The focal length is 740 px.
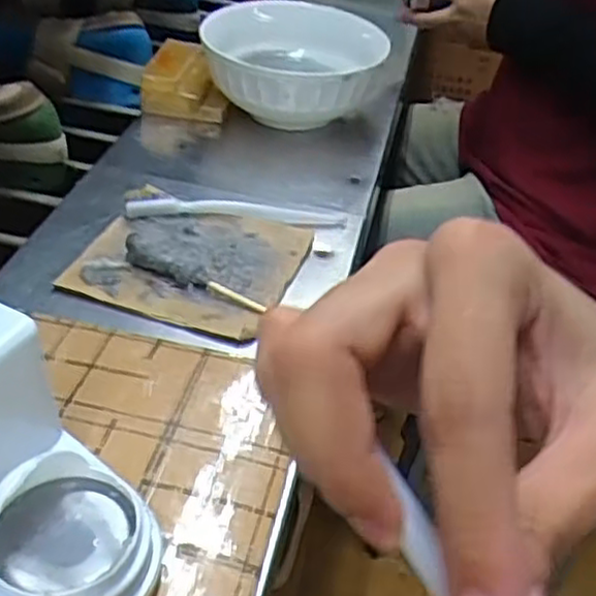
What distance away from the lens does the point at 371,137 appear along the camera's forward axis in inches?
31.24

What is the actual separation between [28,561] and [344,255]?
0.328 m

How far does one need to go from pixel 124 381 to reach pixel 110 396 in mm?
13

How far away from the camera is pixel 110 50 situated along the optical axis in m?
0.817

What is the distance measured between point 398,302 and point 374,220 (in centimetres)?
64.9

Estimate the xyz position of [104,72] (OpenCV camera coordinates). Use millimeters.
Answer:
(-213, -248, 829)

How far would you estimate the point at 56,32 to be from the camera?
811mm

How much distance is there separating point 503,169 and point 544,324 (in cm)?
64.9

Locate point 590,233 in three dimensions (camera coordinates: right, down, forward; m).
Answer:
(0.290, -0.064, 0.731)

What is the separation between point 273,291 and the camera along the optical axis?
52.3 centimetres

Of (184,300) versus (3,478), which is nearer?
(3,478)

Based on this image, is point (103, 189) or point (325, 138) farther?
point (325, 138)

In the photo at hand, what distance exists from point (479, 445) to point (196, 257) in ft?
1.384

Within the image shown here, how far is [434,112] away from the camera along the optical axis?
3.344 ft

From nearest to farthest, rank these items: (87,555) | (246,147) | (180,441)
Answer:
(87,555)
(180,441)
(246,147)

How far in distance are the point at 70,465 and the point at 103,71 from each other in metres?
0.592

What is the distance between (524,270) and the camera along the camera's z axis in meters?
0.166

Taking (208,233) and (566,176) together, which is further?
(566,176)

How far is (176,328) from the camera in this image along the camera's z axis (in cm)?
48.7

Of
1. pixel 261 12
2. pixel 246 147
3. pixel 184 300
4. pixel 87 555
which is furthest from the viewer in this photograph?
pixel 261 12

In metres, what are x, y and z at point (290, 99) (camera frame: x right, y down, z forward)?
(-0.006, -0.177, 0.669)

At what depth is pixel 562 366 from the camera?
177 millimetres

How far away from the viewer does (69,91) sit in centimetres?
84.0
